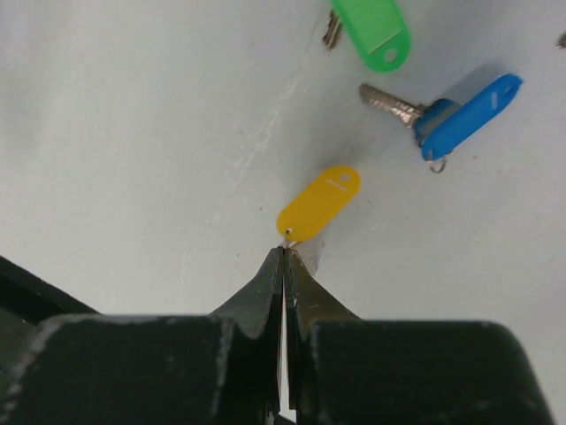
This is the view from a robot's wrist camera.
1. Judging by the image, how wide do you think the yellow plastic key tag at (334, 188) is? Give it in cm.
2.0 centimeters.
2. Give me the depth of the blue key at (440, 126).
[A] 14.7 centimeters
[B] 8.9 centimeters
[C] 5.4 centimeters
A
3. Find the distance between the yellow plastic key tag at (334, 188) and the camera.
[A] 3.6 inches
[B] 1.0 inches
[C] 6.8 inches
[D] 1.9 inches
C
